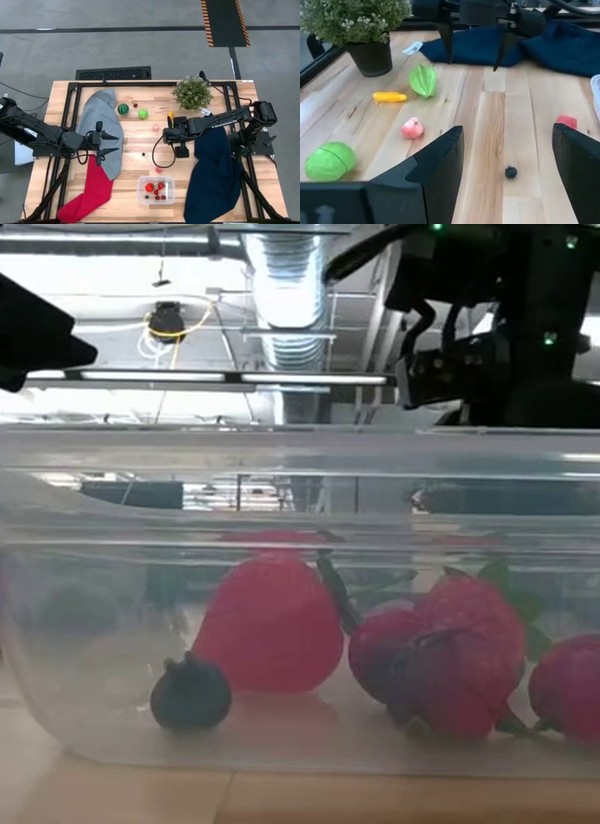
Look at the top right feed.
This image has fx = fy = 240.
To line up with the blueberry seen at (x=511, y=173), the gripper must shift right.
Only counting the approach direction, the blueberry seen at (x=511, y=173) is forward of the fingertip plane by 14.2 cm.
